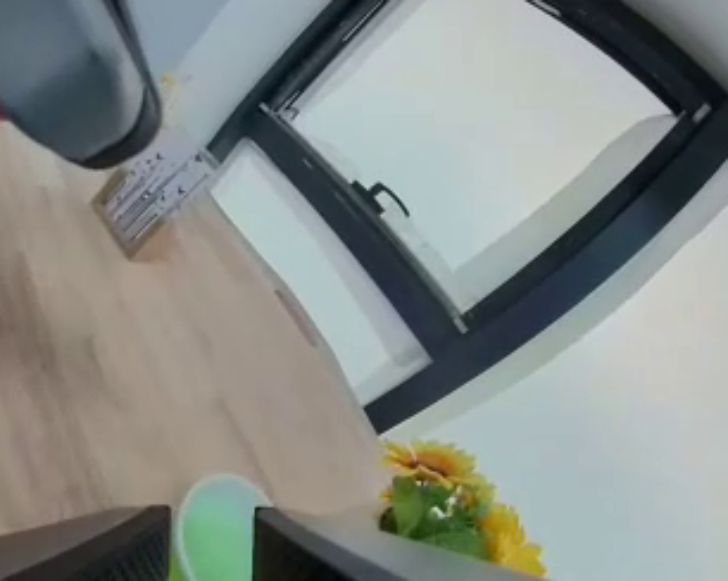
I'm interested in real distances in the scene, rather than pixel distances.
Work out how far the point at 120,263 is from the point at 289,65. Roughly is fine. approx. 933 mm
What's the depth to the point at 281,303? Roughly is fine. approx. 607 mm
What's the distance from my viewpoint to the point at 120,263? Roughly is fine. approx. 321 mm
